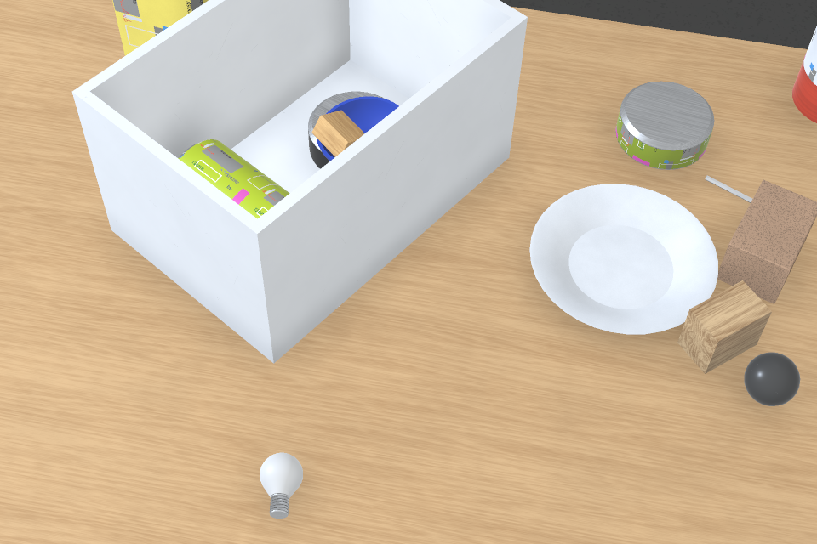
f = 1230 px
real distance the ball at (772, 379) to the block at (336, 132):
40.3 centimetres.
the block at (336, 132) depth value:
102.7 centimetres.
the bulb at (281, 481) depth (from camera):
89.4 centimetres.
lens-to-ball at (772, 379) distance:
94.1 centimetres.
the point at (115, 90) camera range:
94.6 centimetres.
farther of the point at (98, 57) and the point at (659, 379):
The point at (98, 57).
